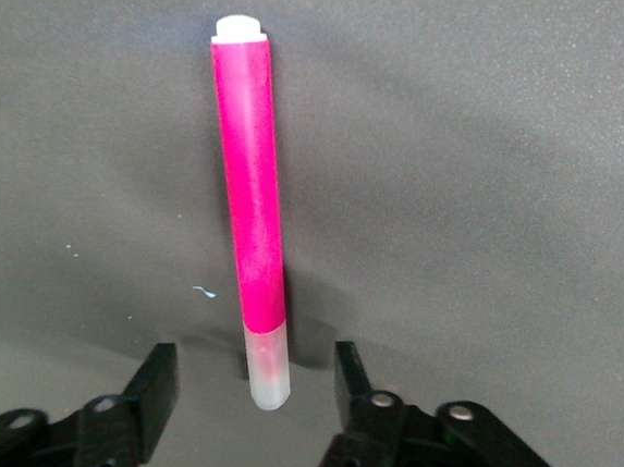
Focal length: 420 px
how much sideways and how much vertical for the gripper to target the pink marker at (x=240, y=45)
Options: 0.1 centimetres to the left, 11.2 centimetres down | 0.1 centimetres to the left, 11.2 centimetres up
0.1 centimetres to the left, 11.2 centimetres up
